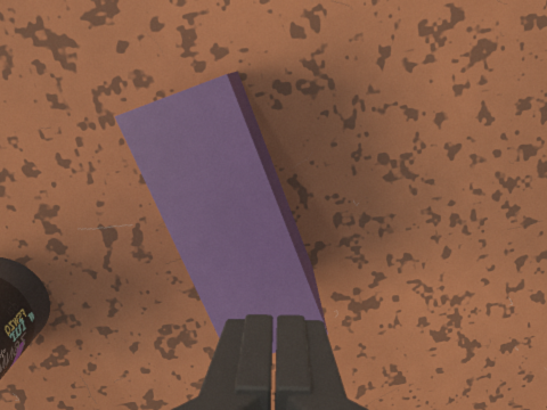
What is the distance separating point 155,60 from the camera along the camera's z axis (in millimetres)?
185

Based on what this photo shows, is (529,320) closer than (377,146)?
No

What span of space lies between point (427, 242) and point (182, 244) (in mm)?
114

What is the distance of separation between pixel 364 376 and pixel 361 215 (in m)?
0.082

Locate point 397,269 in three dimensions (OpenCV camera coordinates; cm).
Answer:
(5.6, 2.9, 21.2)

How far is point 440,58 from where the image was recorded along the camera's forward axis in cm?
18.6

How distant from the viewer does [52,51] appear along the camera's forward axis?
184 mm

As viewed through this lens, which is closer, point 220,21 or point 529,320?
point 220,21

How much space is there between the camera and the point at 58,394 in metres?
0.228

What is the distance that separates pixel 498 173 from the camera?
20.0 cm

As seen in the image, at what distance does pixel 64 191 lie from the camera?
0.200 meters

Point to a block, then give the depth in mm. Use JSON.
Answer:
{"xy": [223, 203], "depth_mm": 146}

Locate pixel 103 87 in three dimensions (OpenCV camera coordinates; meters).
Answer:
(-0.066, -0.046, 0.188)

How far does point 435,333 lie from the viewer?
0.728ft

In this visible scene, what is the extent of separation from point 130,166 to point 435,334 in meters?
0.159

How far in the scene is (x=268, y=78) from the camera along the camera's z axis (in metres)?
0.187

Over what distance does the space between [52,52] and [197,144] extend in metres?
0.085
